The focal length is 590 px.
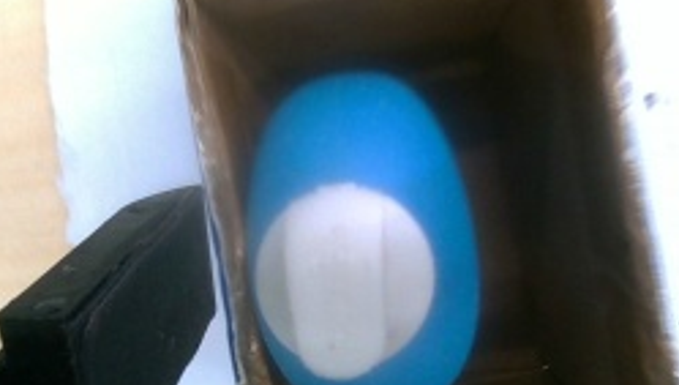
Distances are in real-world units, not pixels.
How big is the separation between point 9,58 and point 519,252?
29.7 cm

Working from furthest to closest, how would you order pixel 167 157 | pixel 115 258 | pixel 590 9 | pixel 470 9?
pixel 167 157 → pixel 470 9 → pixel 590 9 → pixel 115 258

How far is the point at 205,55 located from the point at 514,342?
20.2 cm

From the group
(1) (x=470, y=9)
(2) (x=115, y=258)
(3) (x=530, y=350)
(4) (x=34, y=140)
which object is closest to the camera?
(2) (x=115, y=258)

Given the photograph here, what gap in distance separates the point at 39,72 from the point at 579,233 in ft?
0.992

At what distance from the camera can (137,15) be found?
12.64 inches

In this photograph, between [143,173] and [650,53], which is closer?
[650,53]

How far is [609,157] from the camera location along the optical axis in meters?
0.137

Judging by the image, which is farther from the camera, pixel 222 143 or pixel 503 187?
pixel 503 187

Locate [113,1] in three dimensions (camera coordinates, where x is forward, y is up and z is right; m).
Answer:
(0.323, 0.102, -0.120)

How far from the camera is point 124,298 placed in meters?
0.076

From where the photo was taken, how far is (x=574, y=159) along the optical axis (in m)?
0.166

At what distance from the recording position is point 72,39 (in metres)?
0.327

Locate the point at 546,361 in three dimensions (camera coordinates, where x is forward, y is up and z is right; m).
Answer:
(0.260, -0.076, 0.093)

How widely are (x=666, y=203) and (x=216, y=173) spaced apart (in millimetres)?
235

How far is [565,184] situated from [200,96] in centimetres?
11.1

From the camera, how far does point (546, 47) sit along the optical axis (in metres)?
0.172

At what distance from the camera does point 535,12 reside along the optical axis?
174mm

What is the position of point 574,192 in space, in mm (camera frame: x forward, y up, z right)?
(171, 0, 70)

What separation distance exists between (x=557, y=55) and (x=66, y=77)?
0.867ft

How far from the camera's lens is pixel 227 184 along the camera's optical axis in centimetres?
14.4

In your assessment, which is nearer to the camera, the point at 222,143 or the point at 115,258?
the point at 115,258

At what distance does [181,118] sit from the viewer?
0.316 metres
